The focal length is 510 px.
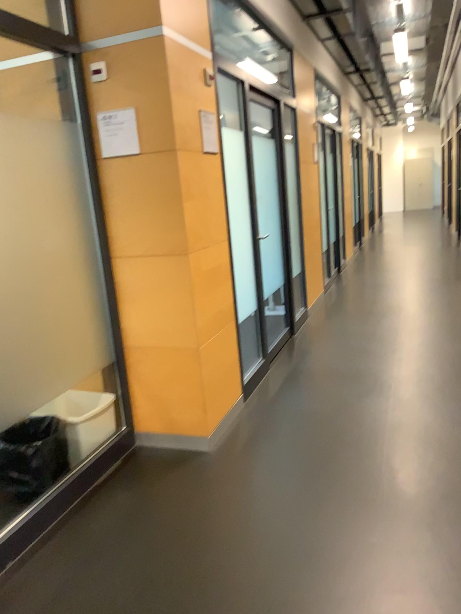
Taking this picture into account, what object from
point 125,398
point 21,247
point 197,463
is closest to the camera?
point 21,247

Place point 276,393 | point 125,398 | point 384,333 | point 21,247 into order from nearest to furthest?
point 21,247 < point 125,398 < point 276,393 < point 384,333

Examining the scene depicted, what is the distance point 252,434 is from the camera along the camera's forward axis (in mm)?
2943

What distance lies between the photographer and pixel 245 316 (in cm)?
349

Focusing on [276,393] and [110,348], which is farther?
[276,393]

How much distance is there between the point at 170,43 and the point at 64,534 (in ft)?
7.41

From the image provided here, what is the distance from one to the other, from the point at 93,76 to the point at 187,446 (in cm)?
195

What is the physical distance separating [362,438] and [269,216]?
2.07 metres

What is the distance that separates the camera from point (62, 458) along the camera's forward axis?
2.49m

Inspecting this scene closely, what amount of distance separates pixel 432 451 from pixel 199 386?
1229mm

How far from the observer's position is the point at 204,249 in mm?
2758

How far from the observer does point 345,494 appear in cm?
228

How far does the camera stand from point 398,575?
1798 mm

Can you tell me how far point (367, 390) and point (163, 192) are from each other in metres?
1.90

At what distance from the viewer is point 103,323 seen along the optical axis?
9.15 ft

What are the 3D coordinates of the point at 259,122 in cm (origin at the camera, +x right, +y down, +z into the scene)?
(22, -142, 397)

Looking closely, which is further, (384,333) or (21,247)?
(384,333)

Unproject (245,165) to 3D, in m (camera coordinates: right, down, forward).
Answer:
(0.09, -0.98, 3.59)

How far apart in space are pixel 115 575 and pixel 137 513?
381 mm

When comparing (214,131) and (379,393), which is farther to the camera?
(379,393)

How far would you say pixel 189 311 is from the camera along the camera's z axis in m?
2.61

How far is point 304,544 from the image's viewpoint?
199 centimetres

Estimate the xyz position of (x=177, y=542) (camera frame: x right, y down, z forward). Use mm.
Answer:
(-217, 956, 2064)
